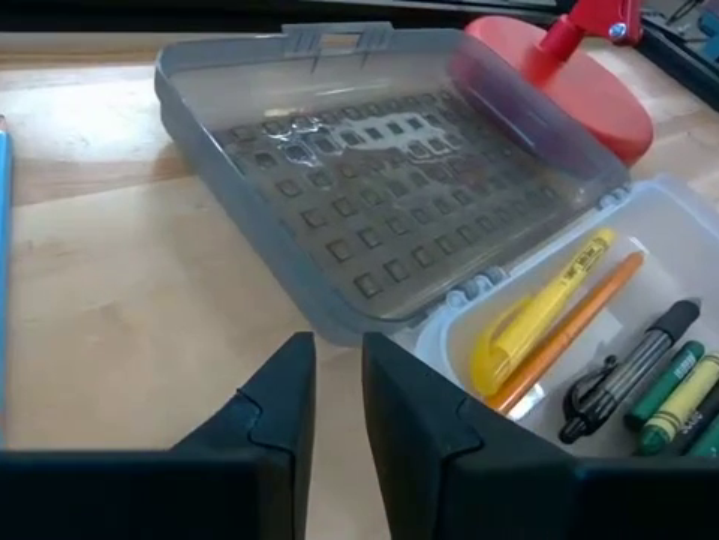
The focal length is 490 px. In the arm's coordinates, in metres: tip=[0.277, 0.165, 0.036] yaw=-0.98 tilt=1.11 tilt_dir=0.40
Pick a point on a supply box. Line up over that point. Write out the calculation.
Supply box: pixel (701, 255)
Spot straight below the gripper: (286, 429)
Error right in the picture ≈ 0.203 m
Error up in the picture ≈ 0.105 m
Picture right, in the arm's axes = (cos(yaw), sin(yaw)) = (cos(-0.98), sin(-0.98)) = (0.557, -0.830)
Picture up, in the arm's axes = (-sin(yaw), cos(yaw)) = (0.830, 0.557)
Move = error right * picture right + error up * picture up = 0.203 * (0.557, -0.830) + 0.105 * (0.830, 0.557) = (0.200, -0.110) m
Target = tip + move = (0.277, 0.165) + (0.200, -0.110) = (0.477, 0.055) m
Length of the move = sqrt(0.200^2 + (-0.110)^2) = 0.228 m
Lined up before moving (within 0.02 m)? 0.228 >= 0.02, so no
